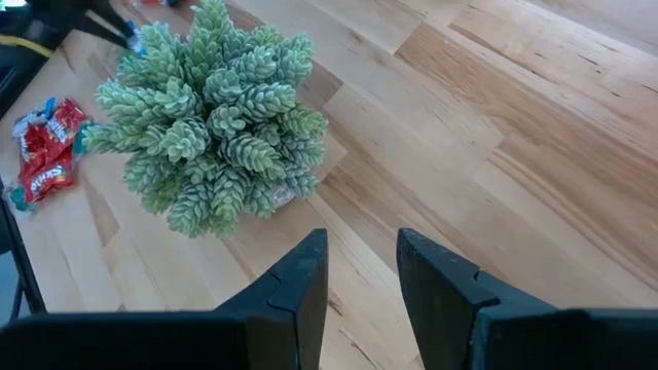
the spot at (587, 48) distance from lens (m) = 0.232
the spot at (360, 94) distance from lens (m) = 0.291
the spot at (371, 345) distance from lens (m) = 0.238
the spot at (87, 300) distance from lens (m) = 0.355
the spot at (225, 215) distance from lens (m) = 0.192
the spot at (99, 20) distance from lens (m) = 0.377
the spot at (558, 83) observed depth (m) = 0.234
